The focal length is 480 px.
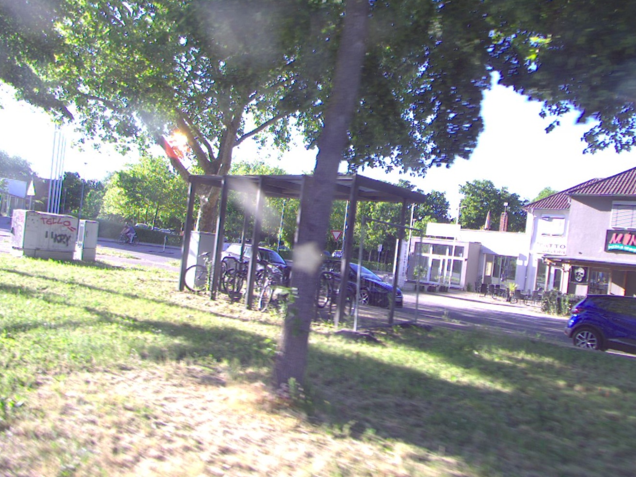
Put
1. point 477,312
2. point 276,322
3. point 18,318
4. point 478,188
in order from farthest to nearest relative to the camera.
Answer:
point 478,188, point 477,312, point 276,322, point 18,318

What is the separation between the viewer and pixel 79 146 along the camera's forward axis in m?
27.5

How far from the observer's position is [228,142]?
20.5 meters

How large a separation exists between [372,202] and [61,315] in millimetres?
6599

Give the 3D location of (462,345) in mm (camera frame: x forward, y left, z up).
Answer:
(7713, -2404, -1717)

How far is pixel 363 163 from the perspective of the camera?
23.3ft

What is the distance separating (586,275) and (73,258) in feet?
82.3

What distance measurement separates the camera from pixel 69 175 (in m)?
69.5

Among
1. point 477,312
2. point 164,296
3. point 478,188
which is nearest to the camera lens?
point 164,296

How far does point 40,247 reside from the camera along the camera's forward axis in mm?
15492

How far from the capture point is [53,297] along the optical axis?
8797mm

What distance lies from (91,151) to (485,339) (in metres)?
25.3

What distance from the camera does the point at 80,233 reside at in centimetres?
1659

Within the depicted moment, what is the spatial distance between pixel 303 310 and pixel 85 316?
4457 mm

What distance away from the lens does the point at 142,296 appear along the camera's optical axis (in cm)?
1024

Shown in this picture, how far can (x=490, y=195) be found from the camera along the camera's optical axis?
7502 cm

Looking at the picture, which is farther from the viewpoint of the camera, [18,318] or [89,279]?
[89,279]

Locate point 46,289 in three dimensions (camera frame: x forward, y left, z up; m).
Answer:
(9.95, 5.31, -0.98)

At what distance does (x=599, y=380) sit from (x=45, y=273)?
12.0 m

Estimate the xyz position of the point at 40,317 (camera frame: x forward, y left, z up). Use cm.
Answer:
(650, 356, -99)

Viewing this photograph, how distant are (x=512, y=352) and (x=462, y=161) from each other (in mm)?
3630

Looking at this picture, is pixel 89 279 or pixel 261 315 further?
pixel 89 279

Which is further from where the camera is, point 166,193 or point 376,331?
point 166,193
